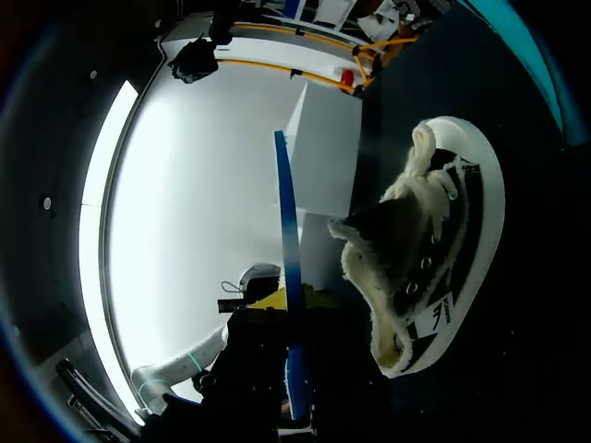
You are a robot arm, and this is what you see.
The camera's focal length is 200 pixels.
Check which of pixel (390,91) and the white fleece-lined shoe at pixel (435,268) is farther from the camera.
pixel (390,91)
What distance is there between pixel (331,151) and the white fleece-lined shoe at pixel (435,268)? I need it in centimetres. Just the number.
33.1
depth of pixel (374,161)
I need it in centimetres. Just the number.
32.9
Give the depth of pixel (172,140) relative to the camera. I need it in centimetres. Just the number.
140.6
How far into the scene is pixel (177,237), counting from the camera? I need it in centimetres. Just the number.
140.7
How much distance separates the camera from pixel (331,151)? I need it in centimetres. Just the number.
38.3
